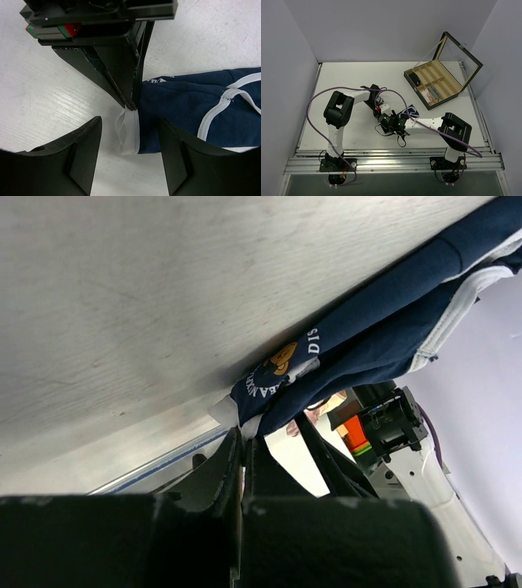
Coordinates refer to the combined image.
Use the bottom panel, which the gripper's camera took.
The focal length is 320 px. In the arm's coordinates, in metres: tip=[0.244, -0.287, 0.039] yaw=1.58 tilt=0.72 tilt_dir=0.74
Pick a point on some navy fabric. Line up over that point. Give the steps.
Navy fabric: pixel (367, 335)
Going straight down, the gripper lands at: (236, 409)
Error right in the image ~ 0.069 m
Error up in the image ~ 0.009 m
Image right, in the arm's axes = (cos(yaw), sin(yaw)) = (cos(1.58), sin(1.58)) = (-0.009, 1.000)
Image up, in the arm's axes = (-sin(yaw), cos(yaw)) = (-1.000, -0.009)
Move = error right * image right + error up * image up = 0.069 * (-0.009, 1.000) + 0.009 * (-1.000, -0.009) = (-0.010, 0.069) m
Target = tip + move = (0.244, -0.287) + (-0.010, 0.069) = (0.234, -0.218) m
Distance to move = sqrt((-0.010)**2 + 0.069**2) = 0.070 m
Lined up already (within 0.02 m)? 0.070 >= 0.02, so no
